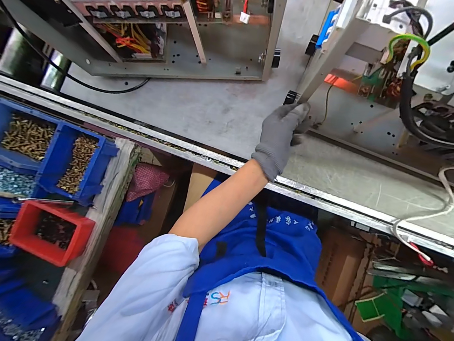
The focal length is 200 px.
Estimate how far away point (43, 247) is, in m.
0.423
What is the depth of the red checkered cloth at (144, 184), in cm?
67.5
